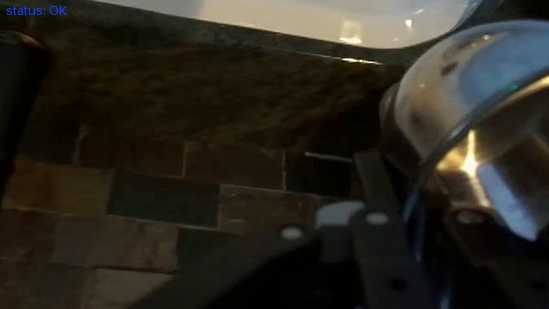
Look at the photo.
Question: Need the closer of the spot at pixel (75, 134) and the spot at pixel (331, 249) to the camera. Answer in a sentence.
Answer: The closer one is the spot at pixel (331, 249).

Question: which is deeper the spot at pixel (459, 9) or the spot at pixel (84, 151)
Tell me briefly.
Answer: Looks like the spot at pixel (84, 151).

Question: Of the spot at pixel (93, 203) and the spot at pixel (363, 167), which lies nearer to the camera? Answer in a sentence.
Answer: The spot at pixel (363, 167) is nearer.

